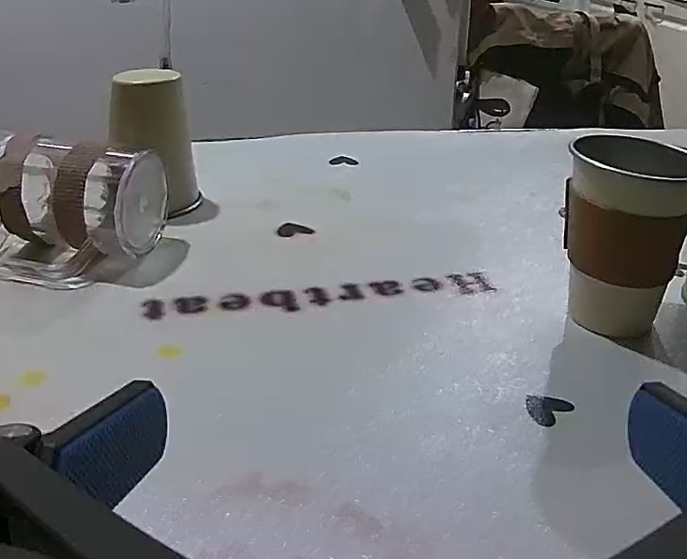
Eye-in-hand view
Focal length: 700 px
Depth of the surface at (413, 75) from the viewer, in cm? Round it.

134 cm

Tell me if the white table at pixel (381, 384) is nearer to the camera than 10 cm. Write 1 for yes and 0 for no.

0

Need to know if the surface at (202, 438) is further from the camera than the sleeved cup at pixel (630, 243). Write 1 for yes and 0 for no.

0

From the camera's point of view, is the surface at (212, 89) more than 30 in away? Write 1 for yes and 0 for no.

1

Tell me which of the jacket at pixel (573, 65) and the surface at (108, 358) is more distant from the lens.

the jacket at pixel (573, 65)

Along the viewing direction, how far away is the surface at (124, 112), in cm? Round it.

49 cm

